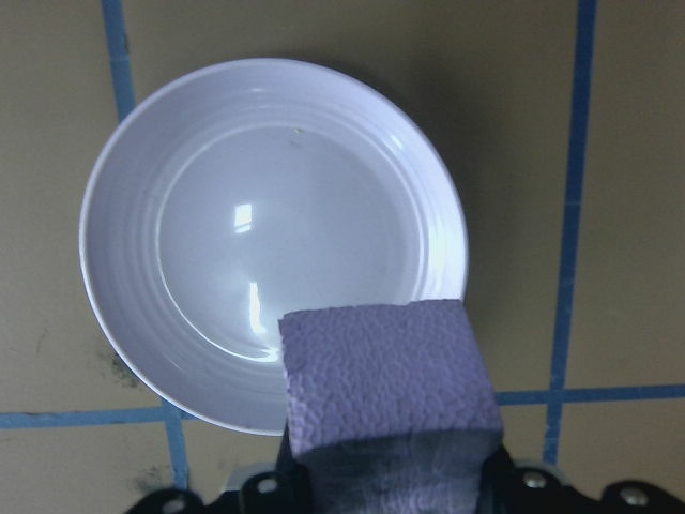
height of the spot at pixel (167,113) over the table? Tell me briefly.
Its height is 0.8 inches.
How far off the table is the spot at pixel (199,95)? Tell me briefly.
It's 0.8 inches up.
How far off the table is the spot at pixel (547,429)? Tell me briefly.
It's 0.0 inches up.
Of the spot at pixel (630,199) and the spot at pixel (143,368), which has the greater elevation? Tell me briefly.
The spot at pixel (143,368) is higher.
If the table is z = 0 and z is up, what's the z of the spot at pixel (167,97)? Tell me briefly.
Its height is 1.0 inches.
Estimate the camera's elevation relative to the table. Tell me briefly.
It's 10.6 inches up.
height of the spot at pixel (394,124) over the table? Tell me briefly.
It's 0.7 inches up.
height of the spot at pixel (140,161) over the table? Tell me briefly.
It's 0.7 inches up.
